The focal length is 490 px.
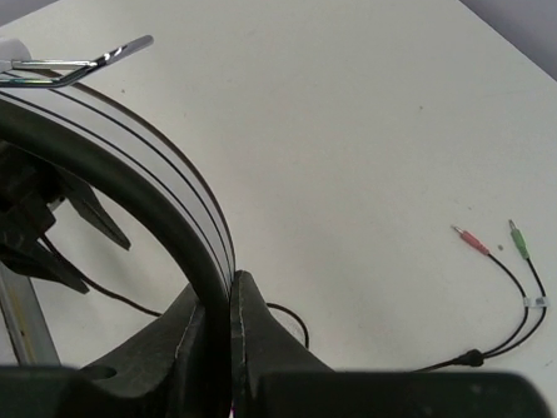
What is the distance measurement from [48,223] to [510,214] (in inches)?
19.34

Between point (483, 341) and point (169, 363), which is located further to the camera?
point (483, 341)

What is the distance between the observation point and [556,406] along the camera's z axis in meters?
0.472

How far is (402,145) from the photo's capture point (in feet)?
2.051

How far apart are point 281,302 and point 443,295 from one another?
173 mm

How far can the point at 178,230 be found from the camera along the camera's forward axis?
102 mm

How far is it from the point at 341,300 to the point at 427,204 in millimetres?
157

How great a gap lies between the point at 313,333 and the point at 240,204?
0.178 metres

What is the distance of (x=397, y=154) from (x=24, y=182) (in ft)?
1.396

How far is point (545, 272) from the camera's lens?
0.537 metres

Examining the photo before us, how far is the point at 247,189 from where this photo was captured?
605 mm

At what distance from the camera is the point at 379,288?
1.759 ft

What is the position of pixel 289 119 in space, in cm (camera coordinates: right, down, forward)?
(1.4, -11.7, 65.4)

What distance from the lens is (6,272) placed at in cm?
56.1

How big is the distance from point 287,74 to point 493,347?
430 millimetres

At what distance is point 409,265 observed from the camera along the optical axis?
1.797 feet

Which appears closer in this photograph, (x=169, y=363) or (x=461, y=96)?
(x=169, y=363)

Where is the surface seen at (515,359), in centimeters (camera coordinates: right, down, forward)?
(23.5, 15.0, 49.5)

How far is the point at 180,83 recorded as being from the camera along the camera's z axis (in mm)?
695

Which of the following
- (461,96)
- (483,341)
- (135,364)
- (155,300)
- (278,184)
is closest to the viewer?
(135,364)

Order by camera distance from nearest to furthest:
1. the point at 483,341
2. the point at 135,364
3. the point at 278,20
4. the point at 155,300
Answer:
1. the point at 135,364
2. the point at 483,341
3. the point at 155,300
4. the point at 278,20

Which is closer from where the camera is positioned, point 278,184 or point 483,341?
point 483,341

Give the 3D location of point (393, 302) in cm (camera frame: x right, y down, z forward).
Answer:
(12.2, 10.0, 52.8)
